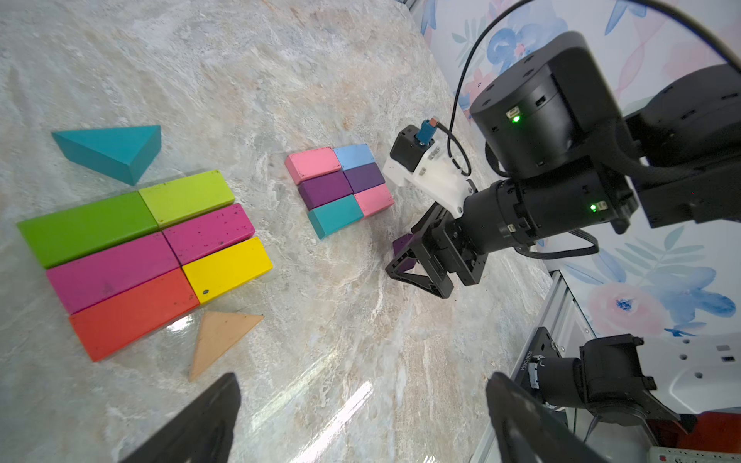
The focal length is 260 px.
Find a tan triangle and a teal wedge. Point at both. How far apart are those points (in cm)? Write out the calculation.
Tan triangle: pixel (218, 337), depth ≈ 17.8 cm
Teal wedge: pixel (112, 151), depth ≈ 17.9 cm
Difference in the image plane ≈ 14.1 cm
Depth difference = 17.9 - 17.8 = 0.1 cm
Straight-line distance = √(difference in the image plane² + depth difference²) = √(14.1² + 0.1²) = 14.1 cm
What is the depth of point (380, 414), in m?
0.26
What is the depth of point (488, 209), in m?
0.23
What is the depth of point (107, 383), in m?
0.16
